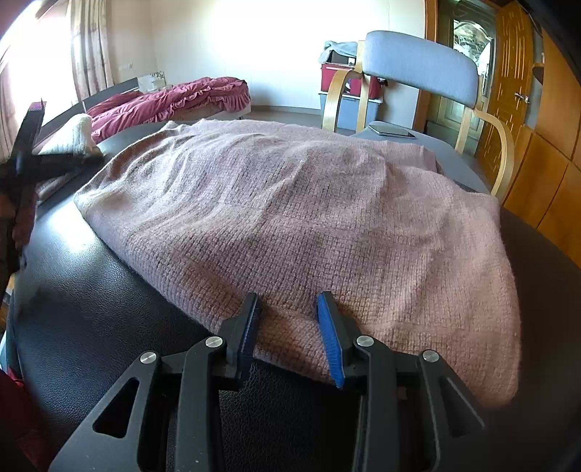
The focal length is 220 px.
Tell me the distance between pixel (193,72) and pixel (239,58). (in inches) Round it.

31 in

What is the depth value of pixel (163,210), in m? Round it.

0.16 m

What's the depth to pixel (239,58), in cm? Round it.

202 cm

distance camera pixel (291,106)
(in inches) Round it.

90 in

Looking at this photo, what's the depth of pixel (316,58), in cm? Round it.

179 cm

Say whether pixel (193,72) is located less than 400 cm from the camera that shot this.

yes

